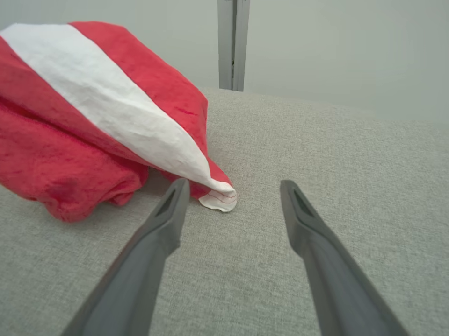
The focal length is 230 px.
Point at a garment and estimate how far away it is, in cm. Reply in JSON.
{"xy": [79, 112], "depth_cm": 13.6}
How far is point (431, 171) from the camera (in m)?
0.234
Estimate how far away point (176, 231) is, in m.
0.085
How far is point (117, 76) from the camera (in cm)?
14.1
